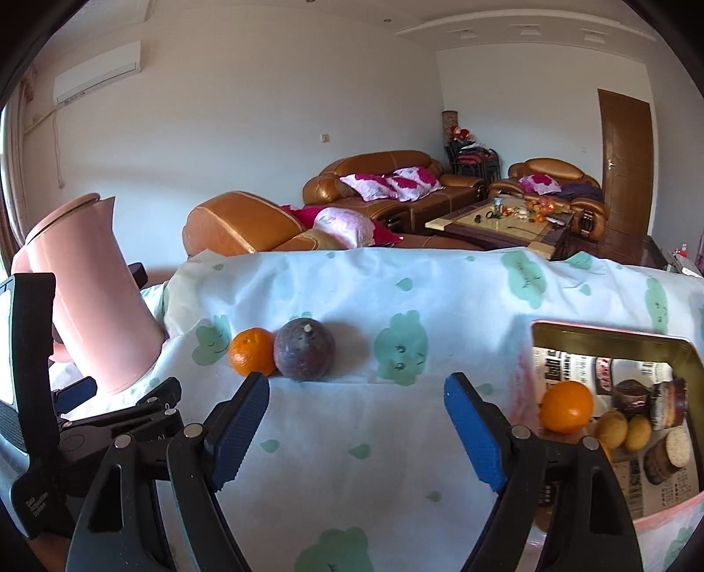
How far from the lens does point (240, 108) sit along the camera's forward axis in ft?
5.709

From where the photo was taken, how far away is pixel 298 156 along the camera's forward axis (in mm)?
2320

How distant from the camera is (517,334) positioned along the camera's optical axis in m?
0.195

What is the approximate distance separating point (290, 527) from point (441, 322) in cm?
18.5

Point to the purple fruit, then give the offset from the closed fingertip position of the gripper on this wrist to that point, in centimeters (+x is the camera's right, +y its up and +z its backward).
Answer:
(305, 350), offset (-3.8, 0.2, -6.4)

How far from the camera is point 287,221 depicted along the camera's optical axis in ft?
3.603

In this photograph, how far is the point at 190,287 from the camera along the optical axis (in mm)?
270

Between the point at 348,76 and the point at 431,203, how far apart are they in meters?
1.845

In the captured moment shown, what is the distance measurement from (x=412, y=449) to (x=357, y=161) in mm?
2849

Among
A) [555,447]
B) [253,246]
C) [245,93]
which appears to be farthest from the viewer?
[245,93]

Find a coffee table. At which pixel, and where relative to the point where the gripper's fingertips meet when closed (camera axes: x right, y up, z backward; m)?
[506, 220], offset (0.981, 0.573, -1.369)

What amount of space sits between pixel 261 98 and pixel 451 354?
2.665 m

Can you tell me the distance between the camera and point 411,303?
22.3 cm

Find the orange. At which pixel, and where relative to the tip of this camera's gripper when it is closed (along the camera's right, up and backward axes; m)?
[252,351], offset (-0.086, -0.003, -0.081)

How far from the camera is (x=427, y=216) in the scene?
7.481 ft

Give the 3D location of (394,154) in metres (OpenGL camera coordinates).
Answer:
(0.462, 1.777, -2.850)

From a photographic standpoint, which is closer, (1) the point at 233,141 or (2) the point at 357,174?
(1) the point at 233,141

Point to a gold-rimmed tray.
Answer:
(616, 337)

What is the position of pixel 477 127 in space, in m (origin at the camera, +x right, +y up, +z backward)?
(1.956, 2.823, -3.334)

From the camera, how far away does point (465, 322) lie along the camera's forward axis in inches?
8.12
